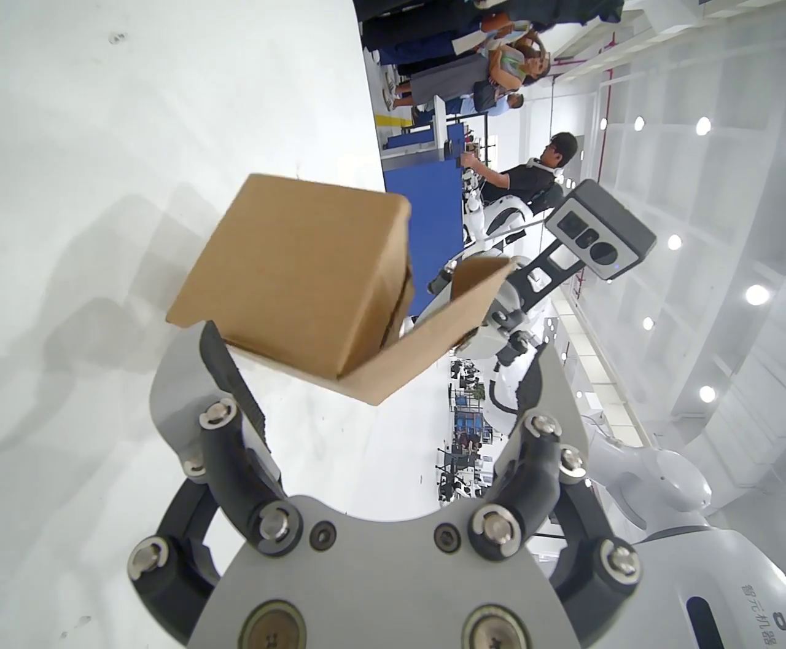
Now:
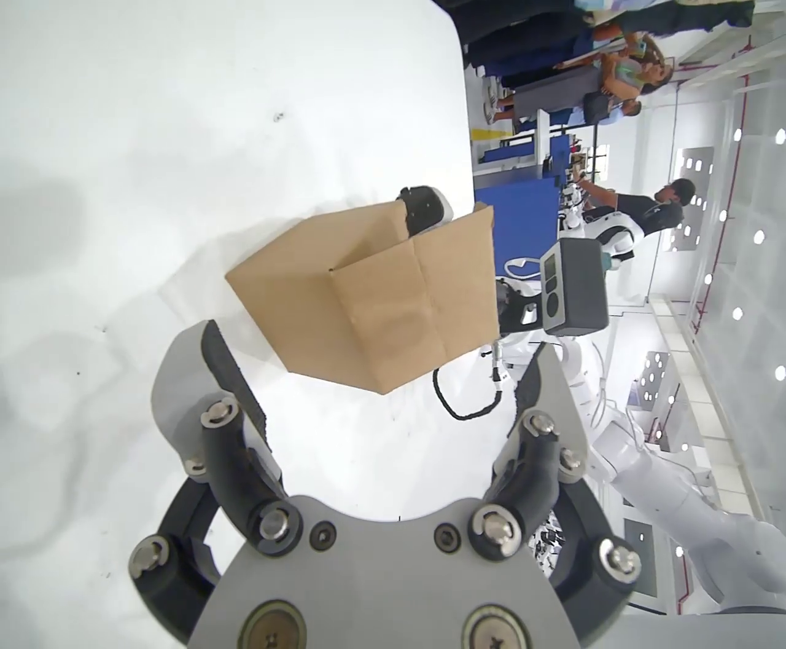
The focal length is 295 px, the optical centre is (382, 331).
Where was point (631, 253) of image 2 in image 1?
[523, 232]
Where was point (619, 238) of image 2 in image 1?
[513, 219]
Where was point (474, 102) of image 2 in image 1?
[374, 87]
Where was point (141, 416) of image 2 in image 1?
out of view
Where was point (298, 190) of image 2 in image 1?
[155, 140]
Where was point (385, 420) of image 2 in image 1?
[314, 422]
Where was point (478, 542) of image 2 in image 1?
on the gripper
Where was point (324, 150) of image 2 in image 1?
[192, 92]
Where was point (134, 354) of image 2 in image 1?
out of view
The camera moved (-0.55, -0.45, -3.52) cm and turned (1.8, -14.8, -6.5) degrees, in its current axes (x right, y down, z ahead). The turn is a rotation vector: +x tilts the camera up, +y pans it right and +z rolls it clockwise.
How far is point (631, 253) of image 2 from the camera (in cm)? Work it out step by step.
Match in image 1: (523, 232)
Lens distortion: too large to triangulate
Depth by eye ≈ 191.0 cm
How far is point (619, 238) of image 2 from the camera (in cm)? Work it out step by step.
Match in image 1: (513, 219)
Lens distortion: too large to triangulate
Depth by eye ≈ 188.2 cm
